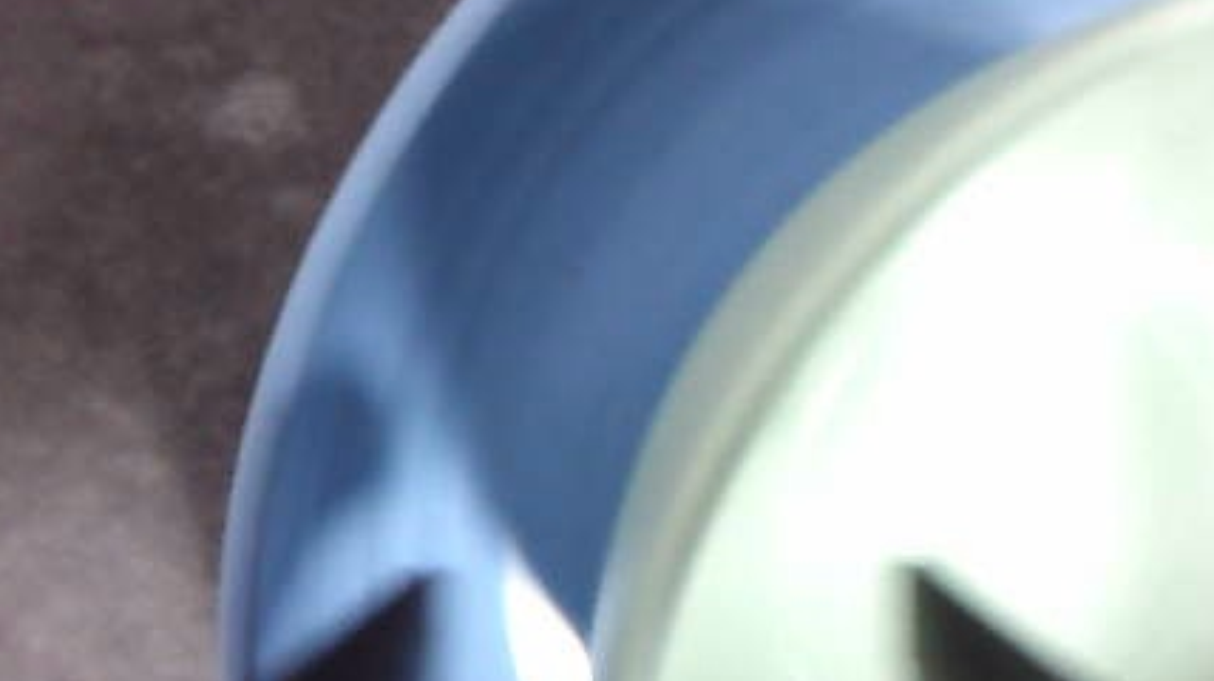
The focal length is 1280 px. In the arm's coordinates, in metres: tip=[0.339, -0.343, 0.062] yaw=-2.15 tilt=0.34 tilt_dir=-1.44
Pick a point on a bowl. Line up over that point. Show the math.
Bowl: at (1107, 432)
Where the gripper would land: (615, 507)
Offset right in the image ≈ 0.060 m
Offset up in the image ≈ 0.007 m
Image right, in the arm's axes = (cos(yaw), sin(yaw)) = (cos(-2.15), sin(-2.15)) = (-0.547, -0.837)
Image up, in the arm's axes = (-sin(yaw), cos(yaw)) = (0.837, -0.547)
Move = offset right × image right + offset up × image up = 0.060 × (-0.547, -0.837) + 0.007 × (0.837, -0.547) = (-0.027, -0.054) m
New position = tip + move = (0.339, -0.343) + (-0.027, -0.054) = (0.312, -0.397) m
Length of the move = √((-0.027)² + (-0.054)²) = 0.060 m
Lined up before moving (within 0.02 m)? 0.060 ≥ 0.02, so no
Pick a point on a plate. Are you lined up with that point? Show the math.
Plate: at (599, 151)
Where the gripper would land: (615, 507)
Offset right in the image ≈ -0.002 m
Offset up in the image ≈ 0.042 m
Image right, in the arm's axes = (cos(yaw), sin(yaw)) = (cos(-2.15), sin(-2.15)) = (-0.547, -0.837)
Image up, in the arm's axes = (-sin(yaw), cos(yaw)) = (0.837, -0.547)
Move = offset right × image right + offset up × image up = -0.002 × (-0.547, -0.837) + 0.042 × (0.837, -0.547) = (0.036, -0.021) m
New position = tip + move = (0.339, -0.343) + (0.036, -0.021) = (0.375, -0.364) m
Length of the move = √(0.036² + (-0.021)²) = 0.042 m
Lined up (within 0.02 m)? 0.042 ≥ 0.02, so no
